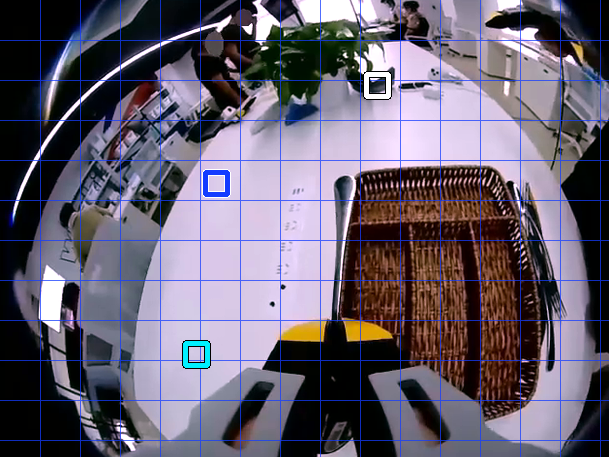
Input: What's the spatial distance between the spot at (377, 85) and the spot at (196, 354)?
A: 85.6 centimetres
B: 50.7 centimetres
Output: A: 85.6 centimetres
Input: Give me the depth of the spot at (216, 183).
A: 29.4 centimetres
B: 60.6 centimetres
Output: B: 60.6 centimetres
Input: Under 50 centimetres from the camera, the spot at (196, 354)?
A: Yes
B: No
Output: A: Yes
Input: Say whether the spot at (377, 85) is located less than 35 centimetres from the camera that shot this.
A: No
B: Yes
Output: A: No
